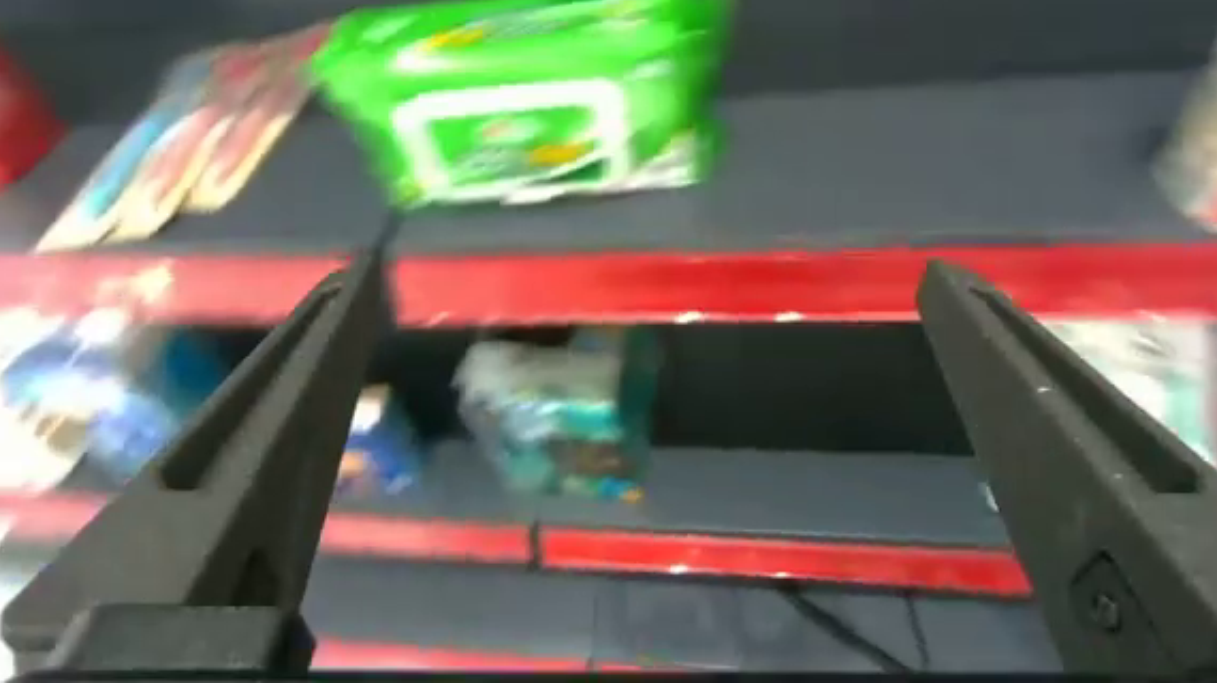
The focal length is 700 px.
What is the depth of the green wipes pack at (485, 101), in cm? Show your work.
Real span ≈ 19.2 cm
Endpoints: (348, 119), (713, 74)
Span in the image = √((713 - 348)² + (119 - 74)²) = 368 px
Depth = focal length × real span / span in the image = 700 × 19.2 / 368 = 36.5 cm
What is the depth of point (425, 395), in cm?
80.8
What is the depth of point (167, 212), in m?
0.45
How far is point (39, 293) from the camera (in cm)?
46.1
